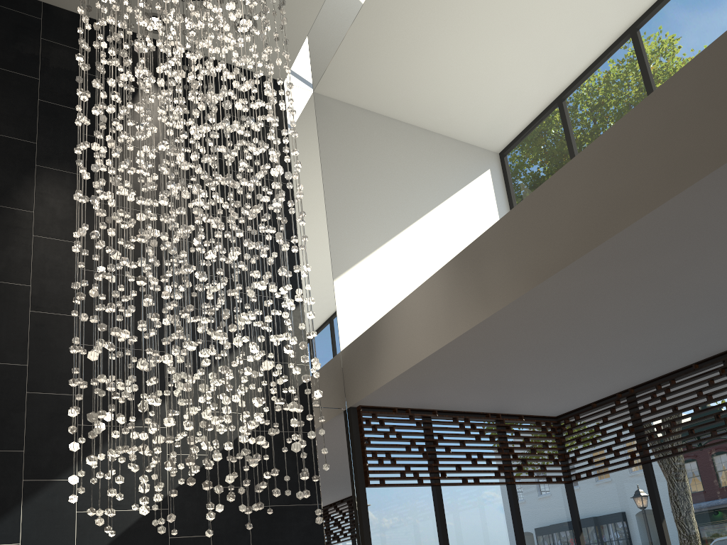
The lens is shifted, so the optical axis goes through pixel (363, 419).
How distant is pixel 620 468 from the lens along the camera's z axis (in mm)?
5300

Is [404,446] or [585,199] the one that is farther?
[404,446]

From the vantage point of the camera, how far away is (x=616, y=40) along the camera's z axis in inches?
219

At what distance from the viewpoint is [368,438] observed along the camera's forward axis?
15.8 feet

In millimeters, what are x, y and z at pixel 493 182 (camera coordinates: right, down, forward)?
(1427, -2595, 6707)

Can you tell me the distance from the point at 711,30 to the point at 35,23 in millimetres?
5201

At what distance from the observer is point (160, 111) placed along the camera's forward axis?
10.1ft

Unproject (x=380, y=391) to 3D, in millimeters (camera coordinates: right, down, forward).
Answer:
(125, -211, 4587)

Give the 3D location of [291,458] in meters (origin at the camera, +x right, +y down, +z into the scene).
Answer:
(-0.54, 0.29, 4.58)

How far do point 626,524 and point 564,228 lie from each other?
3.22 m

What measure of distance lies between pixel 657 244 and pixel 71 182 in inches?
152

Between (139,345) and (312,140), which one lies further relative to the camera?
(312,140)

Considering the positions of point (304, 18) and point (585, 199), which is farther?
point (304, 18)

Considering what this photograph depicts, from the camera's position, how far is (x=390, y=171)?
235 inches

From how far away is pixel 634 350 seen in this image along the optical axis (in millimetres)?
4325

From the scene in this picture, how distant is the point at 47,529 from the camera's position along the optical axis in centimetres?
366

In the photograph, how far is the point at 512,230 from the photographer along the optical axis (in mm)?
3338

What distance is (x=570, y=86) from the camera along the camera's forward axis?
237 inches

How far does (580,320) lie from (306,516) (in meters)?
2.32

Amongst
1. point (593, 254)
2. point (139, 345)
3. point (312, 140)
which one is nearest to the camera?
point (593, 254)

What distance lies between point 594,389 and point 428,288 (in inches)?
79.7

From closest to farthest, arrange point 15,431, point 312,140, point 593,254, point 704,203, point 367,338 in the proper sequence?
point 704,203
point 593,254
point 15,431
point 367,338
point 312,140

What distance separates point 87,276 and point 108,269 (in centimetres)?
141
